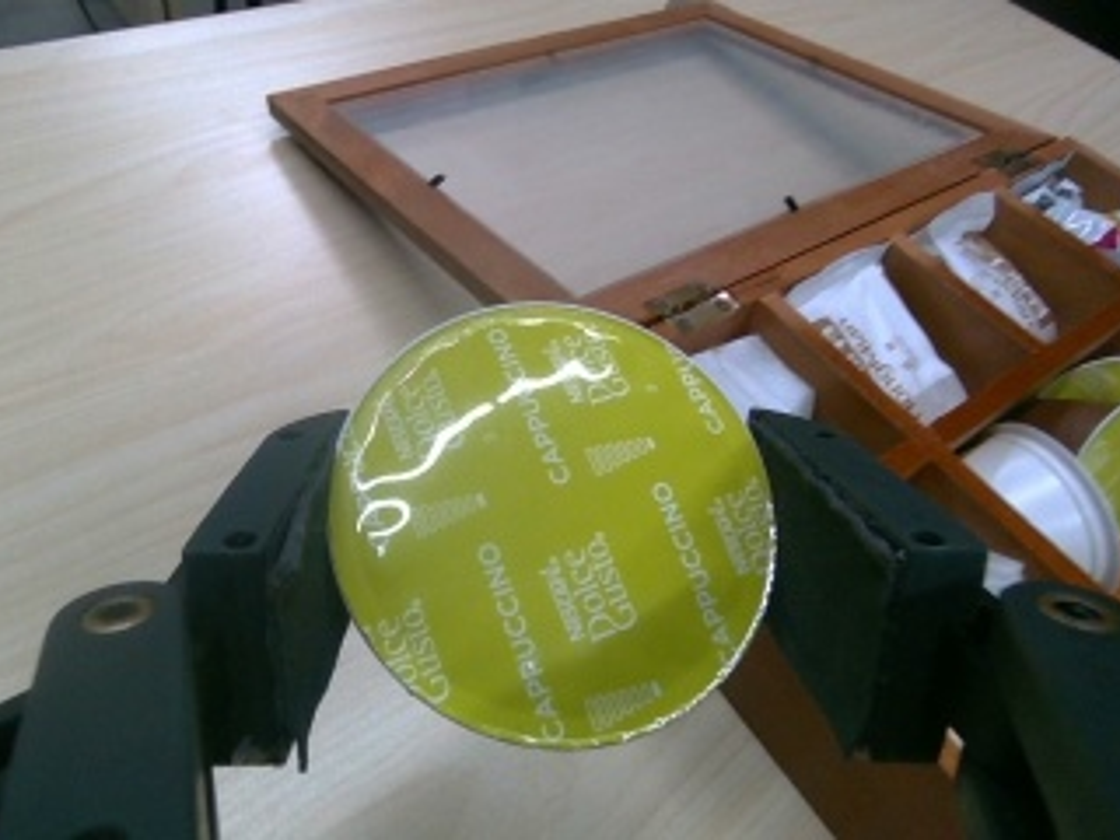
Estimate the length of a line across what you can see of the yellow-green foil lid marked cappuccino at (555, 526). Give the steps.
True size ≈ 5.0 cm
Endpoints: (330, 526), (771, 526)
Apparent size = 771 - 330 = 441 px
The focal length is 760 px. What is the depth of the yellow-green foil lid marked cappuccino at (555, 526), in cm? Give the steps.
Distance from the camera = focal length · true size / apparent size = 760 · 5.0 / 441 = 8.6 cm
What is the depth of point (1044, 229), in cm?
26.3
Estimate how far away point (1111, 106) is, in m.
0.448
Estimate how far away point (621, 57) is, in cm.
37.1
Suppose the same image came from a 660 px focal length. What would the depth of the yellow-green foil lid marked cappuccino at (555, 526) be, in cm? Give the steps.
Distance from the camera = focal length · true size / apparent size = 660 · 5.0 / 441 = 7.5 cm
